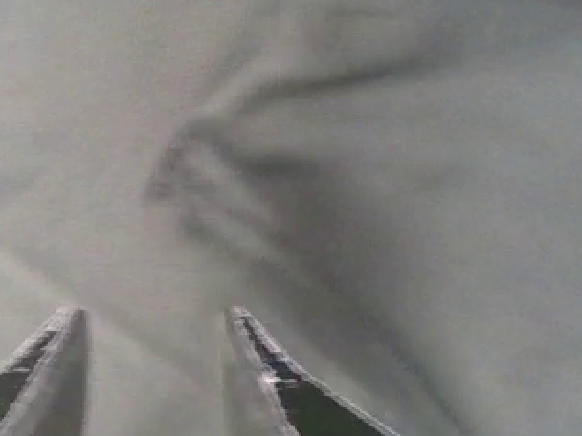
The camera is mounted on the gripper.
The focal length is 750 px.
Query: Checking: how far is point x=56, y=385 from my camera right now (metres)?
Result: 0.099 metres
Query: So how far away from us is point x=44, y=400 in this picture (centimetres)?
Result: 9.2 centimetres
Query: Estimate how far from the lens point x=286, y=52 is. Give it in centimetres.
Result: 19.0 centimetres
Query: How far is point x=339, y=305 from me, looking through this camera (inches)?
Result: 8.3 inches
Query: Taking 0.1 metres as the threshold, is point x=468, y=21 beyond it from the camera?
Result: Yes
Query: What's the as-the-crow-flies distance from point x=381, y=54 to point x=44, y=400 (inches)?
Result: 5.0 inches
